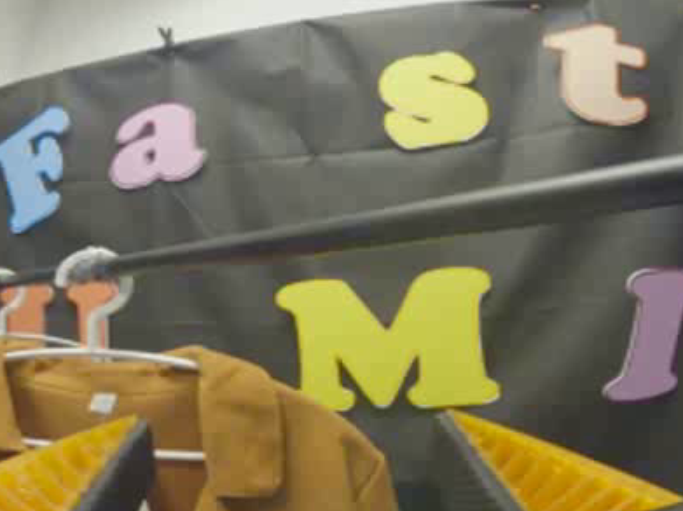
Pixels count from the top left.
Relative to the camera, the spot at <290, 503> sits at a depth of 38.5 centimeters.
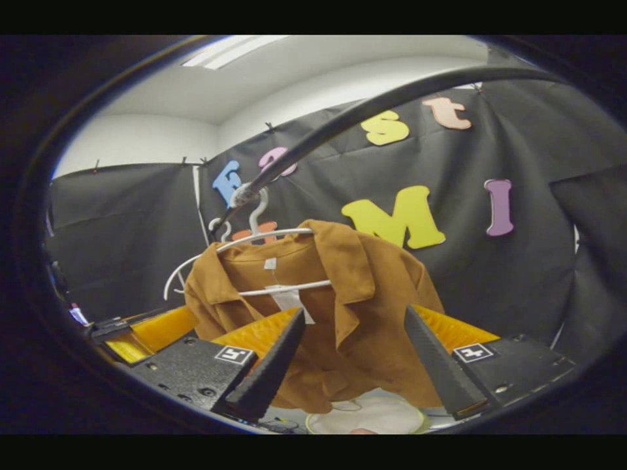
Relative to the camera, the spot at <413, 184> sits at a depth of 83.4 centimeters.
